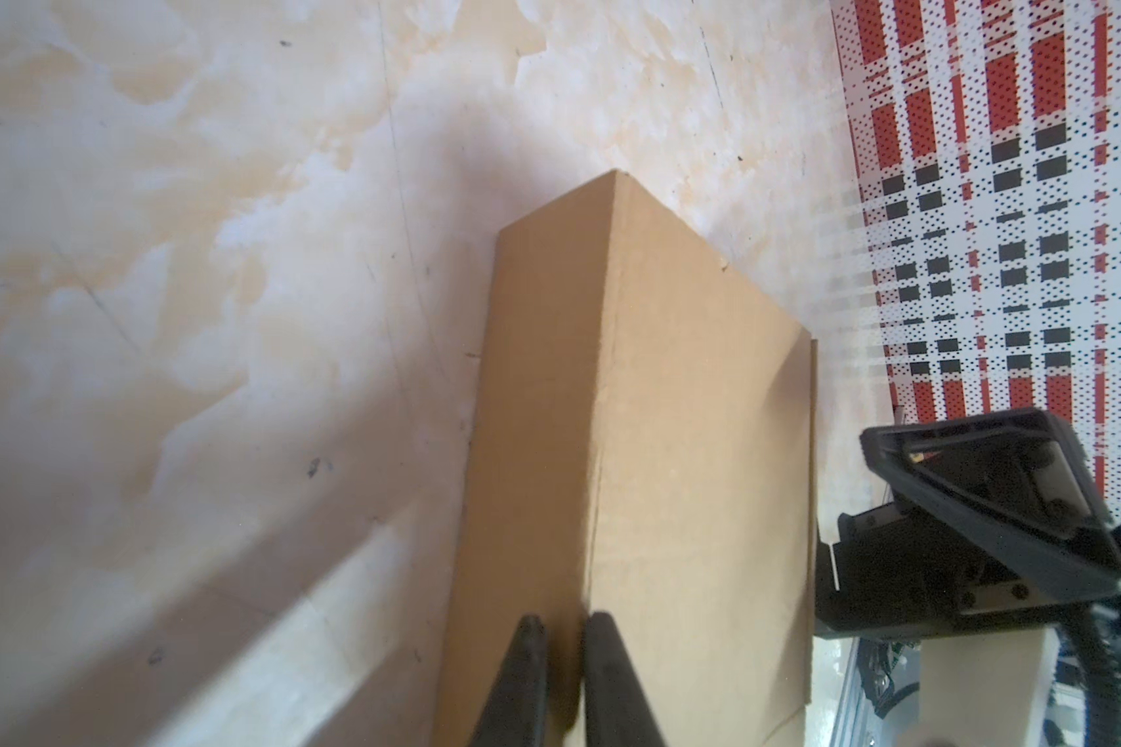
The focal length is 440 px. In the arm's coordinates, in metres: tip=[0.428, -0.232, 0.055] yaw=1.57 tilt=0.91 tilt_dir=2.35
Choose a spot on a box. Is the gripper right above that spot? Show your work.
Box: pixel (636, 496)
Spot straight below the gripper: (490, 612)
Error right in the picture ≈ 0.024 m
Error up in the picture ≈ 0.028 m
Picture right, in the arm's axes = (cos(yaw), sin(yaw)) = (cos(1.57), sin(1.57)) = (0.001, 1.000)
Picture up, in the arm's axes = (-sin(yaw), cos(yaw)) = (-1.000, 0.001)
Move = error right × picture right + error up × picture up = 0.024 × (0.001, 1.000) + 0.028 × (-1.000, 0.001) = (-0.028, 0.024) m
Target = tip + move = (0.428, -0.232) + (-0.028, 0.024) = (0.400, -0.208) m
Length of the move = √((-0.028)² + 0.024²) = 0.037 m
Lined up (within 0.02 m)? 0.037 ≥ 0.02, so no
